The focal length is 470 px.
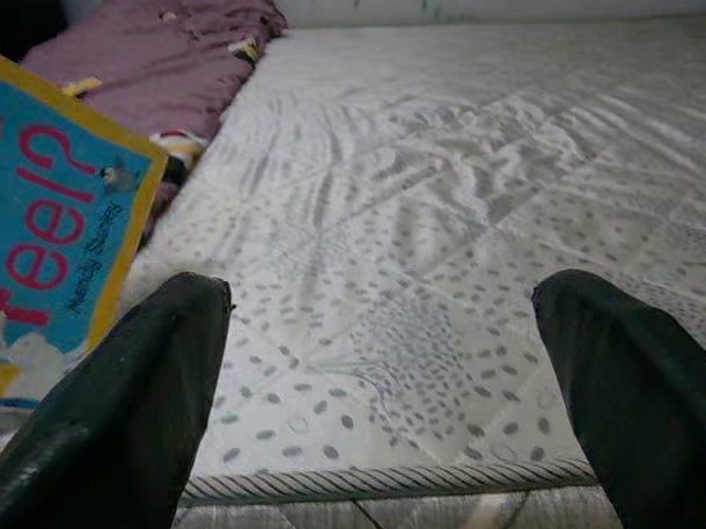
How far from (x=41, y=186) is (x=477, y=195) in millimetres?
326

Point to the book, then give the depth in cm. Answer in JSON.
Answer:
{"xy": [52, 217], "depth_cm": 23.7}

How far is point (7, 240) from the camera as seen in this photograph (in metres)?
0.22

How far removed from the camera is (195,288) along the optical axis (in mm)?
86

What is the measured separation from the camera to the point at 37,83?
24.4cm

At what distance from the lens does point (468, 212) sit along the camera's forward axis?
1.282 feet

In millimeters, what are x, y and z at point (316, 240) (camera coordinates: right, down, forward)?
(-28, -19, 363)

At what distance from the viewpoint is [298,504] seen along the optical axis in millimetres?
198

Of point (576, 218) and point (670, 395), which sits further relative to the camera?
point (576, 218)

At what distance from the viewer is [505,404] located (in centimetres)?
23.1

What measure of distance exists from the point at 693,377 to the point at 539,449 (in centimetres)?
16.9

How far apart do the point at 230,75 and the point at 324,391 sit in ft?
2.17

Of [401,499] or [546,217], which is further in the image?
[546,217]

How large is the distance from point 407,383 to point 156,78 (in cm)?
67.8

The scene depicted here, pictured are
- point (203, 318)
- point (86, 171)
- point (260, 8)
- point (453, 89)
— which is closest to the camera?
point (203, 318)

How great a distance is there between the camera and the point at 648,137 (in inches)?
20.60

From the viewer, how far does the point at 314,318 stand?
0.943ft

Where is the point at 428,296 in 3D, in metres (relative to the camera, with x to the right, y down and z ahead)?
(0.049, 0.021, 0.301)
